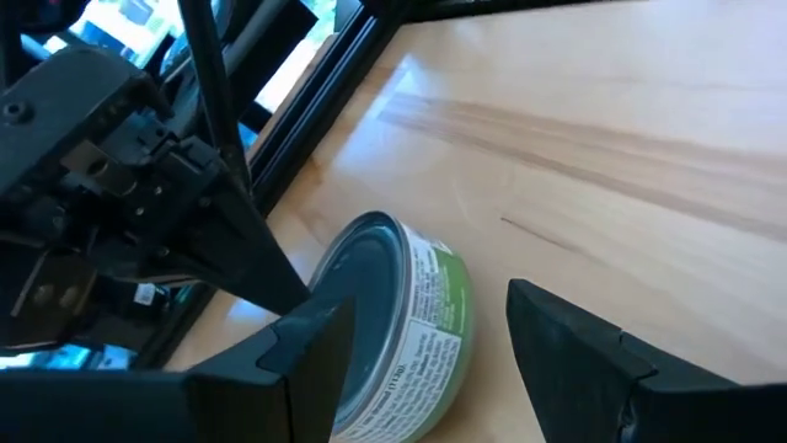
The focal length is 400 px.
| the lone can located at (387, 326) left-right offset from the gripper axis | Left 1.3 centimeters |
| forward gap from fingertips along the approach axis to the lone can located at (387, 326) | 0.6 centimeters |
